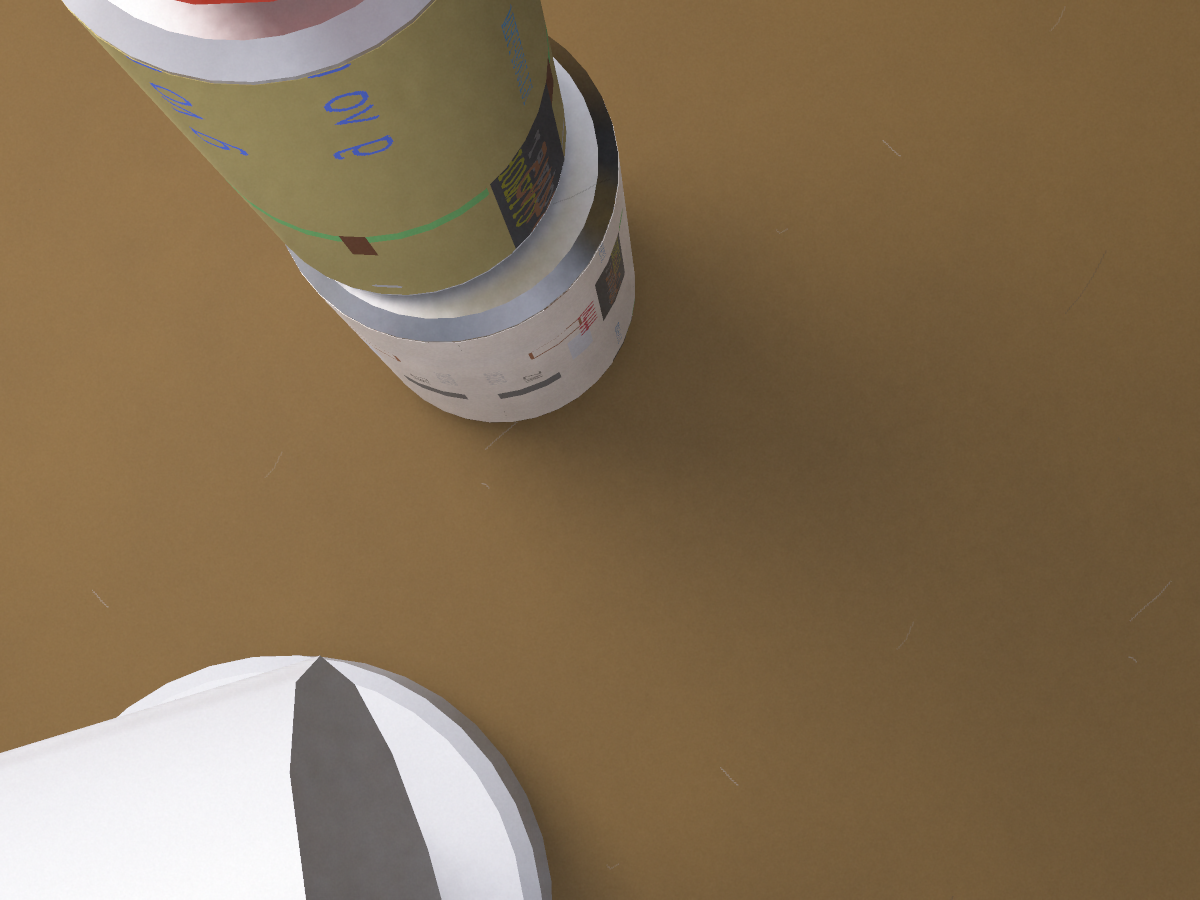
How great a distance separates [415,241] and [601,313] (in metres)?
0.093

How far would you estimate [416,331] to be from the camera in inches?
12.63

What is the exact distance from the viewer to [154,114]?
0.446m

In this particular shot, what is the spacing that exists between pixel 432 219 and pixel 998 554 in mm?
208

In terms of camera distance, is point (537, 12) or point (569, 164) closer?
point (537, 12)

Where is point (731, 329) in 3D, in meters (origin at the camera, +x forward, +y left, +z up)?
(0.427, -0.036, 0.033)

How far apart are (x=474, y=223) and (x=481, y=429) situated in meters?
0.147

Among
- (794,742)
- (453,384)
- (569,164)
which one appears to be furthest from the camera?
(794,742)

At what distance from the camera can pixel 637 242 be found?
1.417 feet

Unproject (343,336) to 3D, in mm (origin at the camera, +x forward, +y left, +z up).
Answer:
(433, 72, 32)

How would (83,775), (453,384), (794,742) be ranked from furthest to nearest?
1. (794,742)
2. (453,384)
3. (83,775)

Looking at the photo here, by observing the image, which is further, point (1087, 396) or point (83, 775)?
point (1087, 396)

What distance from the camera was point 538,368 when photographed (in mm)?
366

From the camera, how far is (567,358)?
37.4cm

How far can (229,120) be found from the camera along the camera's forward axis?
219 millimetres

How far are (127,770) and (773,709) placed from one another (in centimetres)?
21.0

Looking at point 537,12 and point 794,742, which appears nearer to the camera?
point 537,12

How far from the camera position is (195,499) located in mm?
428

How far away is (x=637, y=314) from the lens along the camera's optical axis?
0.429m

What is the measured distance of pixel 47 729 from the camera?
42.1 cm

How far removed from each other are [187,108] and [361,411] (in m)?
0.213

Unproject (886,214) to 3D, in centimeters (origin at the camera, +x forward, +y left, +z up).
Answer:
(42.9, -8.0, 6.5)

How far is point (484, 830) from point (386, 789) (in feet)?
0.300
